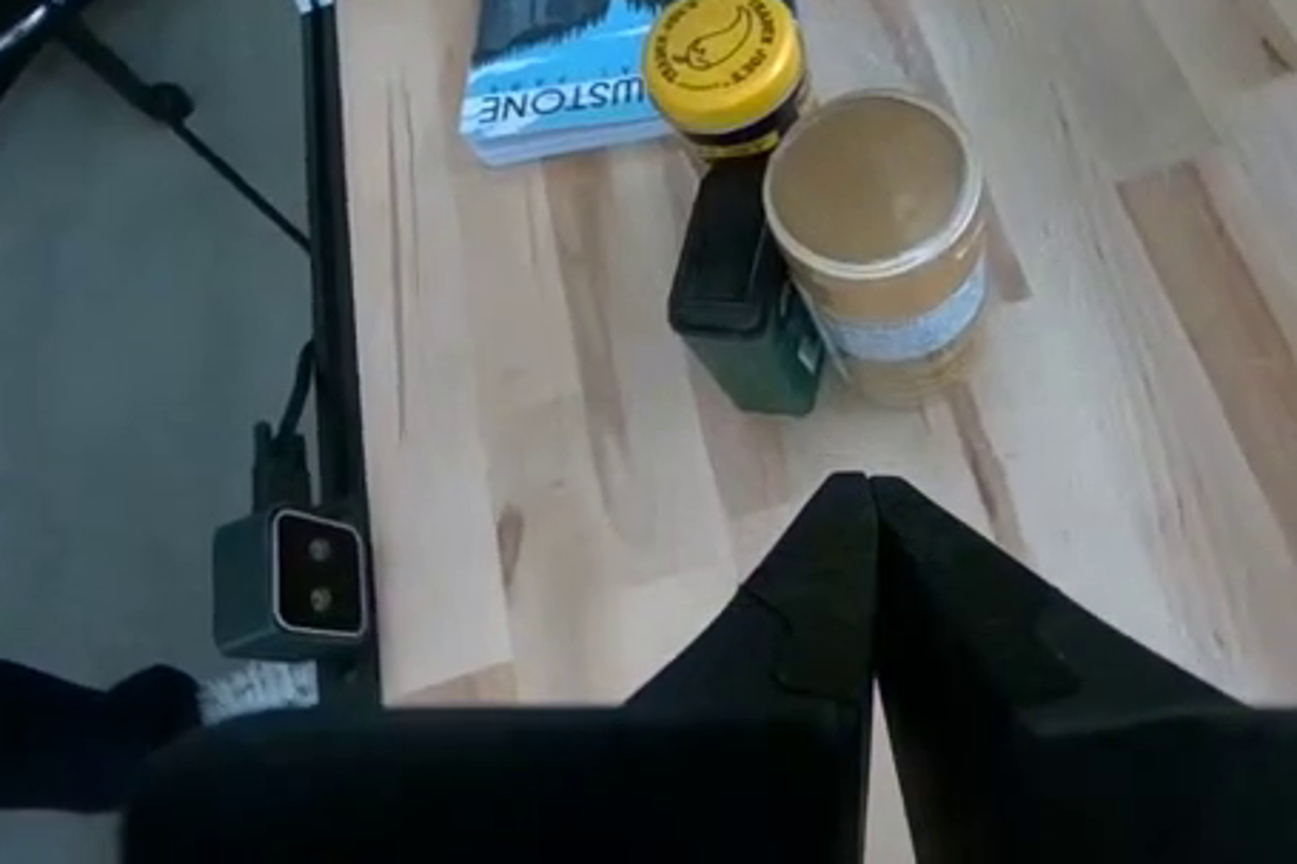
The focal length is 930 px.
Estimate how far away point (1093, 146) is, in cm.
36.2
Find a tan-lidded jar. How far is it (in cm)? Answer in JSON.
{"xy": [870, 195], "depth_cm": 24.7}
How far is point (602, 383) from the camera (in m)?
0.370
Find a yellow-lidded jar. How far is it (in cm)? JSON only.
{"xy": [725, 47], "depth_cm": 27.7}
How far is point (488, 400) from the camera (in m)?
0.378
